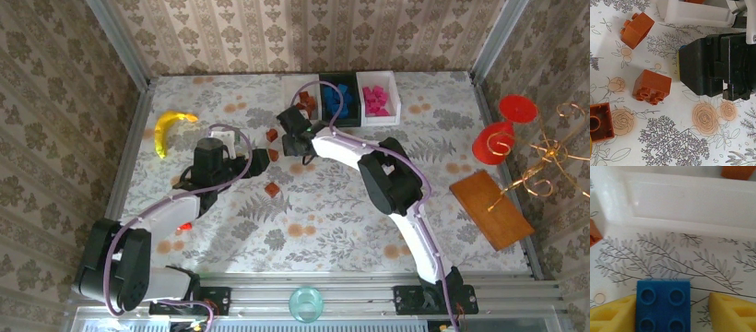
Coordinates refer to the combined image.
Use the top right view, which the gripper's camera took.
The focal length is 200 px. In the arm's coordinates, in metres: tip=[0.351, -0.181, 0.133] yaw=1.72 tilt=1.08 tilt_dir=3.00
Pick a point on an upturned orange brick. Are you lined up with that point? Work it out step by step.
Upturned orange brick: at (592, 121)
Spot straight below the gripper: (619, 161)
Offset right in the image ≈ -0.032 m
Offset up in the image ≈ 0.028 m
Image right, in the arm's axes = (cos(yaw), sin(yaw)) = (cos(1.72), sin(1.72)) = (-0.149, 0.989)
Image up, in the arm's axes = (-sin(yaw), cos(yaw)) = (-0.989, -0.149)
Move = offset right * image right + offset up * image up = -0.032 * (-0.149, 0.989) + 0.028 * (-0.989, -0.149) = (-0.023, -0.036) m
New position = tip + move = (0.351, -0.181) + (-0.023, -0.036) = (0.328, -0.217) m
Distance to move = sqrt((-0.023)^2 + (-0.036)^2) = 0.043 m
Lined up (within 0.02 m)? 0.043 >= 0.02, so no
